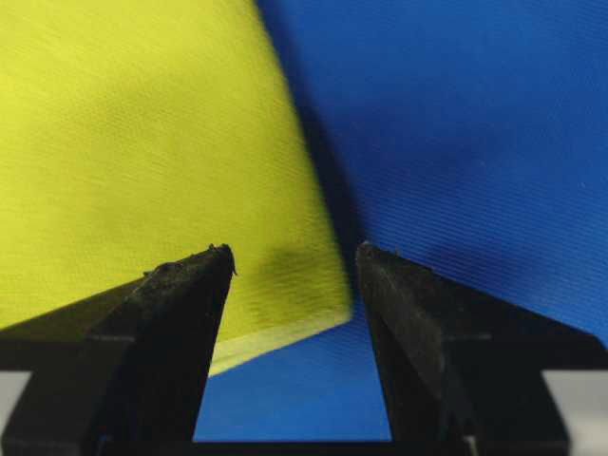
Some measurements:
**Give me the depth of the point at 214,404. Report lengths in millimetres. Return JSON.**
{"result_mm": 192}

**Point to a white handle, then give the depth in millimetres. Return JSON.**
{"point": null, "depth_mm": null}

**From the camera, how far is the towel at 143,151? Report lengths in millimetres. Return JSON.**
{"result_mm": 189}

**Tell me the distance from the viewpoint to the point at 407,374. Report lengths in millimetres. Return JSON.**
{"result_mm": 121}

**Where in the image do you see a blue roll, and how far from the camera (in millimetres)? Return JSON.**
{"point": null, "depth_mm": null}

